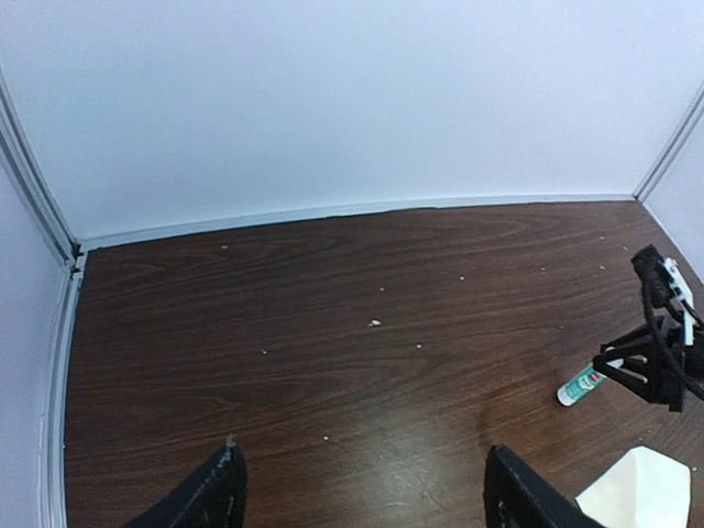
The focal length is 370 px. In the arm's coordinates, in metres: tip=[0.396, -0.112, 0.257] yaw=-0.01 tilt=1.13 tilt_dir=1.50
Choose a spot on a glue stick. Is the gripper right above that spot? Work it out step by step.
Glue stick: at (587, 380)
Spot straight below the gripper: (329, 515)
Error right in the image ≈ 0.271 m
Error up in the image ≈ 0.119 m
Image right, in the arm's axes = (cos(yaw), sin(yaw)) = (cos(-0.01), sin(-0.01)) = (1.000, -0.010)
Image up, in the arm's axes = (-sin(yaw), cos(yaw)) = (0.010, 1.000)
Move = error right * image right + error up * image up = 0.271 * (1.000, -0.010) + 0.119 * (0.010, 1.000) = (0.272, 0.116) m
Target = tip + move = (0.396, -0.112) + (0.272, 0.116) = (0.668, 0.004) m
Distance to move = sqrt(0.272^2 + 0.116^2) = 0.296 m
Lined up (within 0.02 m)? 0.296 >= 0.02, so no
